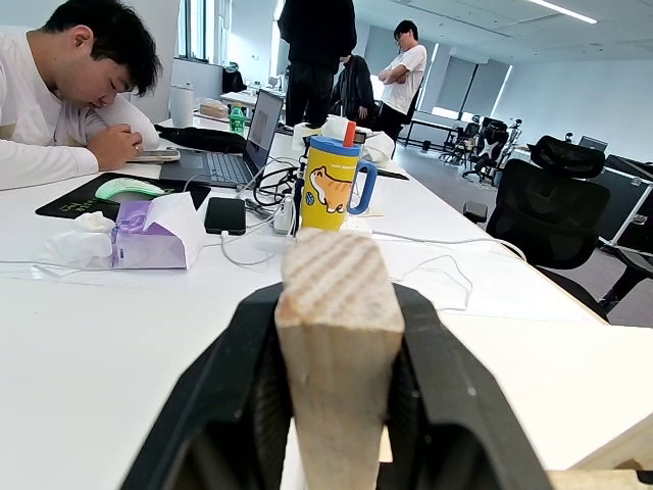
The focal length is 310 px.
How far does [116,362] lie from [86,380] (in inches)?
1.12

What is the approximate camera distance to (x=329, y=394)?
0.068 meters

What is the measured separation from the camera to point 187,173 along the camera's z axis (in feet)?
2.809

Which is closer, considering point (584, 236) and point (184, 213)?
point (184, 213)

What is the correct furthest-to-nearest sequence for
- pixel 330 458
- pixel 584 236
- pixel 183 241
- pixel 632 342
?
pixel 584 236 > pixel 632 342 > pixel 183 241 > pixel 330 458

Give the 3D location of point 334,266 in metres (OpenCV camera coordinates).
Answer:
(0.000, 0.000, 0.073)

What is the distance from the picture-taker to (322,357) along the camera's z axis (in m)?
0.063

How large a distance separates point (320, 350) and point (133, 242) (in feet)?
1.550

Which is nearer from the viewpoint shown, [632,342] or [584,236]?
[632,342]

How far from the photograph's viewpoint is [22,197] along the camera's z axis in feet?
1.891

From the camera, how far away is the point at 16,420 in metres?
0.247

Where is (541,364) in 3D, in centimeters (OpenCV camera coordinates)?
(29.5, 13.8, 44.1)

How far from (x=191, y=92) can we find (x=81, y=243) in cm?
111.3

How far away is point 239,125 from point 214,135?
215 mm

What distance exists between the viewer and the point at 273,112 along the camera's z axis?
851 millimetres

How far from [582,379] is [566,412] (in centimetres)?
9.1

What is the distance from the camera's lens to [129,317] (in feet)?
1.217

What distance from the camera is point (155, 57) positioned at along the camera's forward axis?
2.771 ft

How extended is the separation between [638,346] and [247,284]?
674mm

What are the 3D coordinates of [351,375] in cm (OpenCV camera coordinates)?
(0.4, 2.3, 6.5)

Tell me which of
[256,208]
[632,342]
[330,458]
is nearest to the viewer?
[330,458]

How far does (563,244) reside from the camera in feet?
4.725
